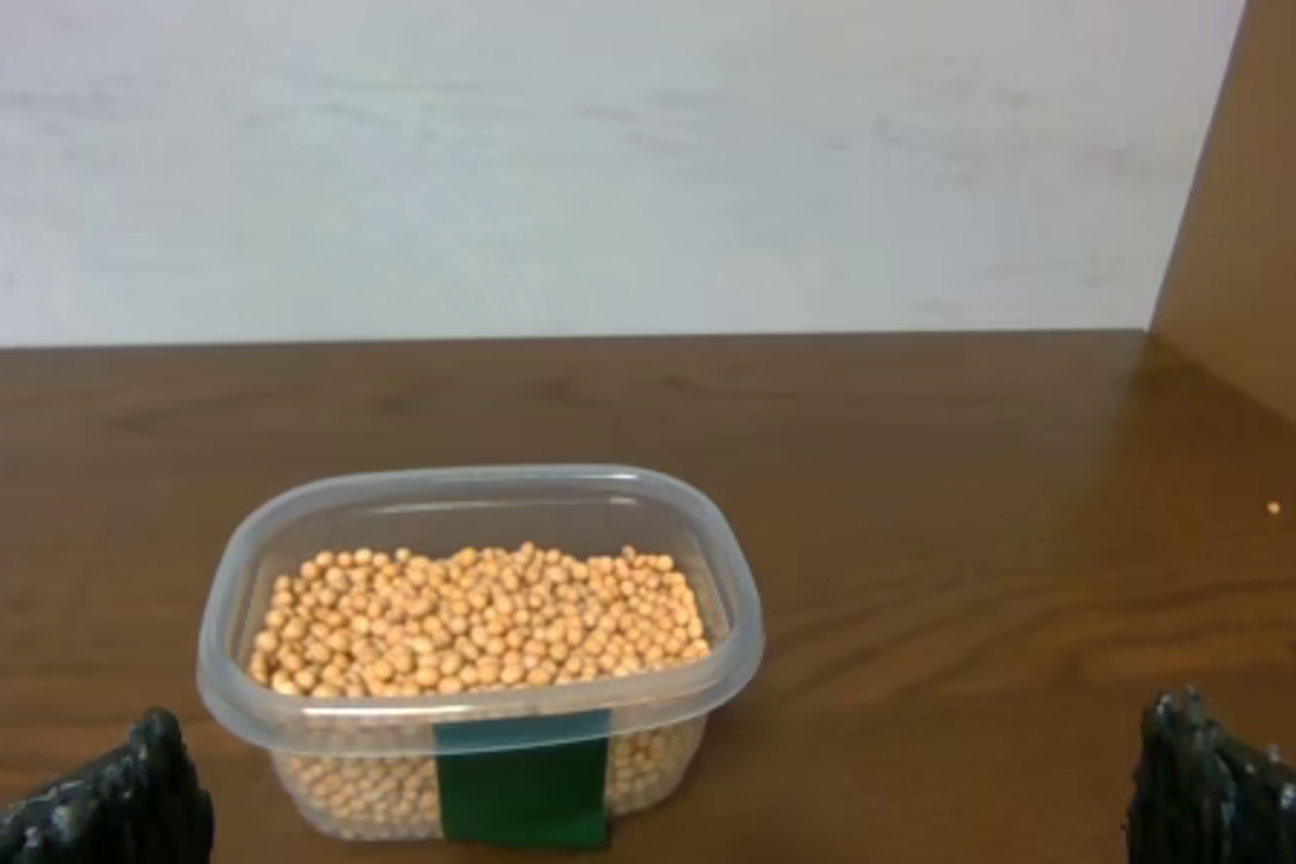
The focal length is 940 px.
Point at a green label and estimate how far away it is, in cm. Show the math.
Pixel: (522, 796)
Edges: (439, 780), (603, 780)
Span in pixels = 603 - 439 = 164 px
Actual span: about 4.5 cm
Depth = focal length * actual span / span in pixels = 940 * 4.5 / 164 = 25.8 cm
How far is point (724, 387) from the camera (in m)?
0.57
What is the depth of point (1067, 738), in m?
0.33
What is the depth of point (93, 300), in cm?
54.9
